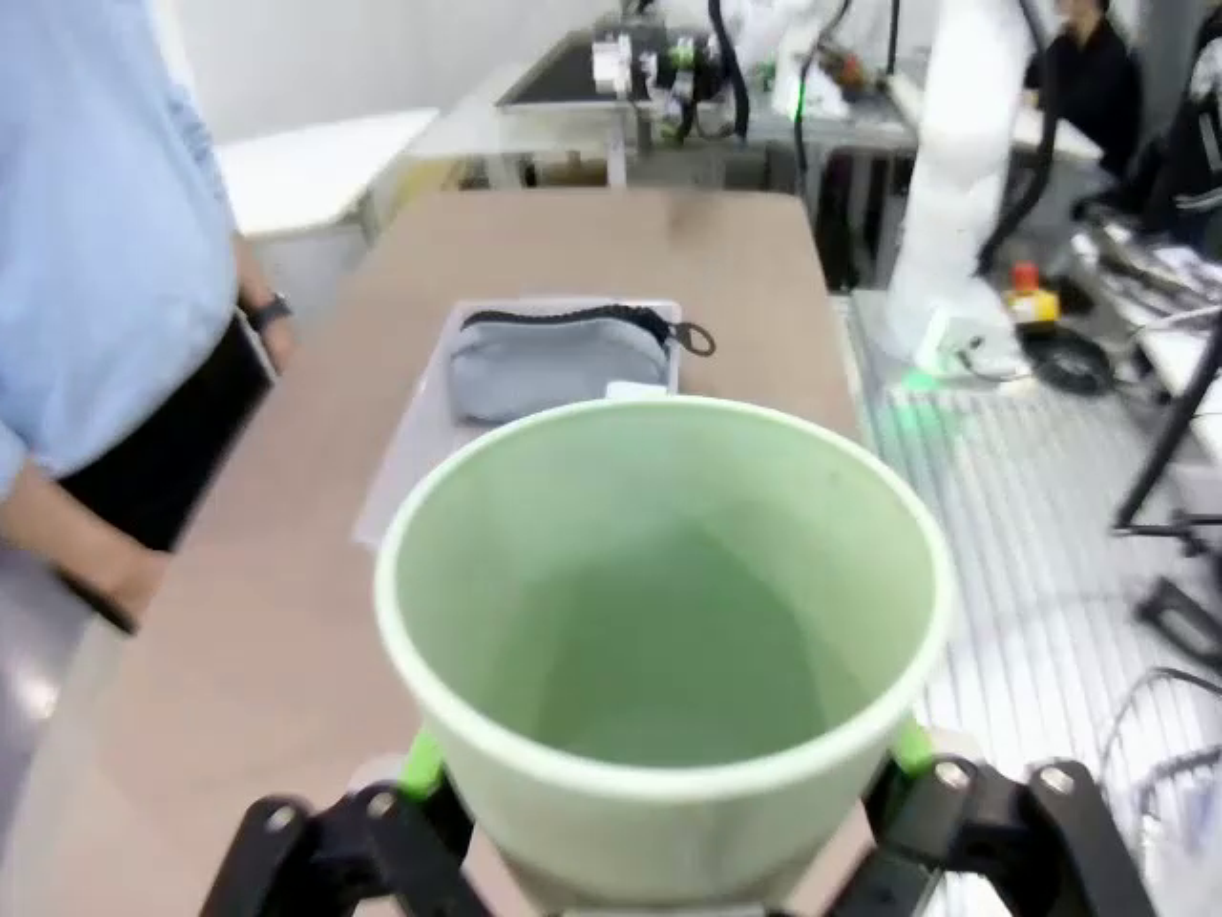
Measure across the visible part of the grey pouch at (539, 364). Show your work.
True span: about 19.2 cm
Endpoints: (450, 369), (671, 357)
Span in the image = sqrt((671 - 450)^2 + (369 - 357)^2) = 221 px
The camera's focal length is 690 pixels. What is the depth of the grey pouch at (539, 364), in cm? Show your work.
Depth = focal length * true span / span in the image = 690 * 19.2 / 221 = 59.9 cm
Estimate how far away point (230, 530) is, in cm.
54.0
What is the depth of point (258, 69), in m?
1.773
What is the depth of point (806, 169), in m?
1.705
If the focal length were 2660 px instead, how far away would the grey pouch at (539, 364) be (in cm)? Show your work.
Depth = focal length * true span / span in the image = 2660 * 19.2 / 221 = 231.1 cm
